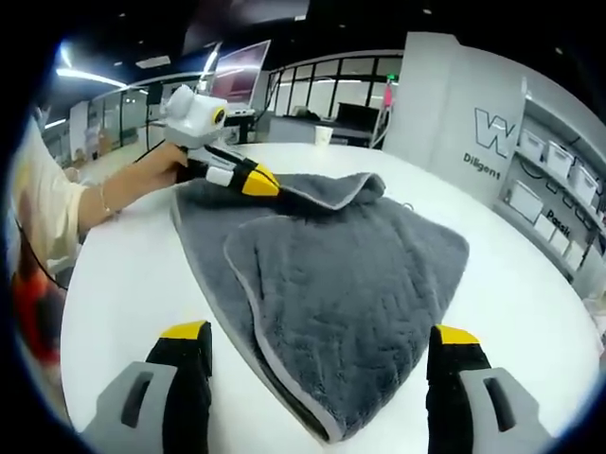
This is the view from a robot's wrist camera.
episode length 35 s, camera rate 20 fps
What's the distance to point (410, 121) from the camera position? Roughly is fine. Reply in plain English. Seen from the camera, point (410, 121) lies at a depth of 82in.
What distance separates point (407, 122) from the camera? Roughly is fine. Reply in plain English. Judging by eye, point (407, 122) is 83in from the camera.
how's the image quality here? Wide-angle distortion, dark corners, a bit soft
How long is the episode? The episode is 35 s long.
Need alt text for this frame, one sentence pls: A wrist-camera view of a grey towel being folded on a white table in an office-like room.
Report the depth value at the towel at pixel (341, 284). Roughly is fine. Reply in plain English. Looking through the camera, the towel at pixel (341, 284) is about 7in away.
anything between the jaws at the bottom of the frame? No, they're open and empty
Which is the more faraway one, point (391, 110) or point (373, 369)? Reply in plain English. Of the pair point (391, 110) and point (373, 369), the one farther out is point (391, 110).
